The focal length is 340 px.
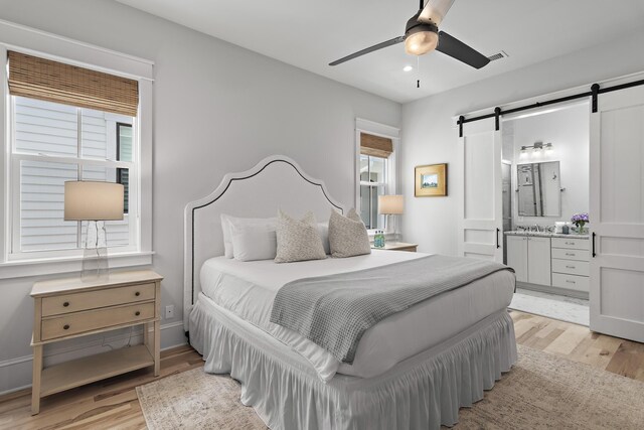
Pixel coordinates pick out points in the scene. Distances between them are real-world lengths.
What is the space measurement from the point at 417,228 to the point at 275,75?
3000mm

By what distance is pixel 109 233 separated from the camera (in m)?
2.79

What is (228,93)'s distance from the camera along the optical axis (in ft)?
11.1

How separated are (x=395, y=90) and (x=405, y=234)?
216cm

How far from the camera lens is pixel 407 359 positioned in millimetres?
1721

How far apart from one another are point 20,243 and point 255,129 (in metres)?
2.17

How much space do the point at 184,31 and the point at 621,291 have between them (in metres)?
4.79

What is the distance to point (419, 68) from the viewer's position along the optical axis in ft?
13.1

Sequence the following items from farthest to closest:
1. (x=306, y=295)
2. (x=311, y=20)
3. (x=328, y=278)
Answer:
(x=311, y=20) > (x=328, y=278) > (x=306, y=295)

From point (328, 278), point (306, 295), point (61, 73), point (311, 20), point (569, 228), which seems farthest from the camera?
point (569, 228)

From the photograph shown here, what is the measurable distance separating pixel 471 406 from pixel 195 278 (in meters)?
2.35

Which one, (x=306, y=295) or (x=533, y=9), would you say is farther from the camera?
(x=533, y=9)

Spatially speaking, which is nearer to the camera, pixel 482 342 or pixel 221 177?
pixel 482 342

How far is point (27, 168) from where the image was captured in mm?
2439

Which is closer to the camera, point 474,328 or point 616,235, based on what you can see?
point 474,328

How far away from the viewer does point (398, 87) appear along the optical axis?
15.1 feet

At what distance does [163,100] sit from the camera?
2945 millimetres

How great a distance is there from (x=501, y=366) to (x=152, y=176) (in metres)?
3.16

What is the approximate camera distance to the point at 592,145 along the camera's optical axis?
3377 mm

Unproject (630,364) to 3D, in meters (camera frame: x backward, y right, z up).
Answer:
(-2.71, 2.49, -1.20)

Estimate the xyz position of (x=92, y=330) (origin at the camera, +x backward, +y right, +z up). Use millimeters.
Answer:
(-2219, -1519, -764)

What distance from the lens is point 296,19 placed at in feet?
9.75

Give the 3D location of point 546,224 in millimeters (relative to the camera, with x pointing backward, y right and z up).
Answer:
(-5480, 3670, -148)
